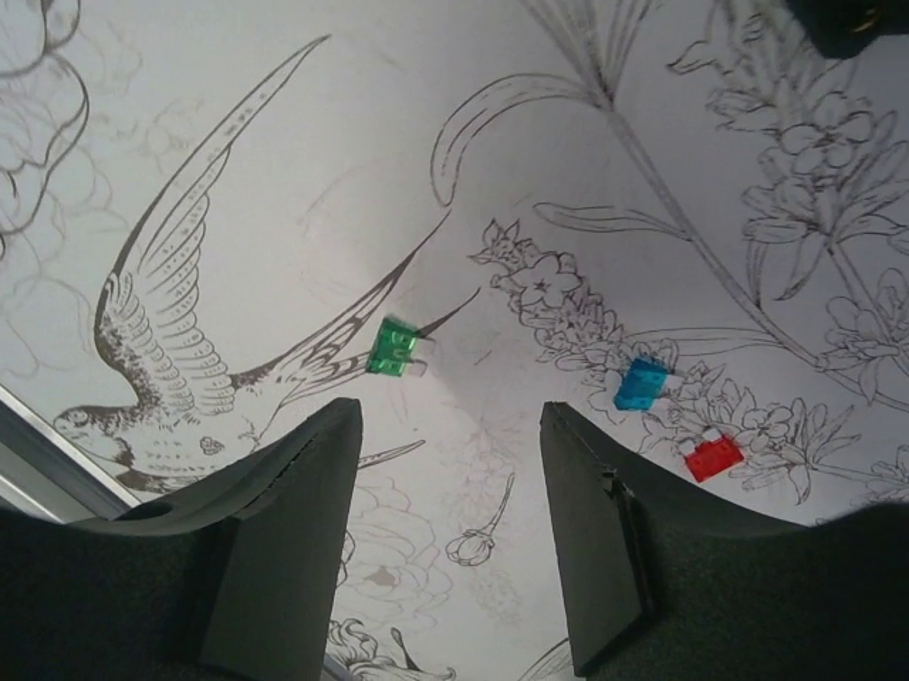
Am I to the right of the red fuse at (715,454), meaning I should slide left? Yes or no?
no
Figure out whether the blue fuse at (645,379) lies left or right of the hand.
right
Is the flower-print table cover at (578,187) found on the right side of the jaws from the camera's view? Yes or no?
yes
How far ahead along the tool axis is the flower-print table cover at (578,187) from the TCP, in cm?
5 centimetres
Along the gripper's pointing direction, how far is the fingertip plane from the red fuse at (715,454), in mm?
18 millimetres
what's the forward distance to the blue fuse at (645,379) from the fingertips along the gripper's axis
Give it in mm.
28 millimetres
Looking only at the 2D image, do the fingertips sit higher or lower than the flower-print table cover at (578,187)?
lower
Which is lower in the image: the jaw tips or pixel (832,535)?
pixel (832,535)
